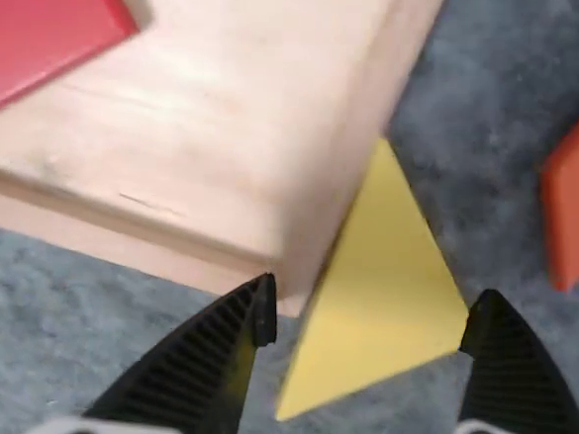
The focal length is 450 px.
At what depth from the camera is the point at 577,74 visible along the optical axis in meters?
0.110

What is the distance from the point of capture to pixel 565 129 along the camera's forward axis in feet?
0.378

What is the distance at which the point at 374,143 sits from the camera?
11.6 cm

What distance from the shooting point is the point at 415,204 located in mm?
121

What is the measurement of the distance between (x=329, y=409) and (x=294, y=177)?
0.083 metres

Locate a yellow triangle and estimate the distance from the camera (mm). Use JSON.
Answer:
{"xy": [387, 238], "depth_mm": 124}

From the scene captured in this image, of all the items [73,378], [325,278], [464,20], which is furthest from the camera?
[73,378]

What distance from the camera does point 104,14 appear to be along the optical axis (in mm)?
107

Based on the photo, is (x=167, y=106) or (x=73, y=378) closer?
(x=167, y=106)

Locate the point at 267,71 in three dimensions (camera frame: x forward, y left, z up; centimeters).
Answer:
(11.2, 0.5, 3.6)

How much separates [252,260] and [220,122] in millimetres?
40

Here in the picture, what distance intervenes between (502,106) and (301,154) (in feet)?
0.176

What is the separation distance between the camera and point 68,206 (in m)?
0.128

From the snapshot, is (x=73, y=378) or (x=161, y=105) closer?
(x=161, y=105)

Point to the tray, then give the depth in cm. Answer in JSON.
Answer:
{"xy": [211, 111], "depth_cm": 11.5}

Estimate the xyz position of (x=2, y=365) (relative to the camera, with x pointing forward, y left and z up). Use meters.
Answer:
(0.152, 0.095, -0.049)

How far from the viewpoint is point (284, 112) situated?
0.116m

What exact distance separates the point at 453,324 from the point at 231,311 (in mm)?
69

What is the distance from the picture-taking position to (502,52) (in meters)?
0.110
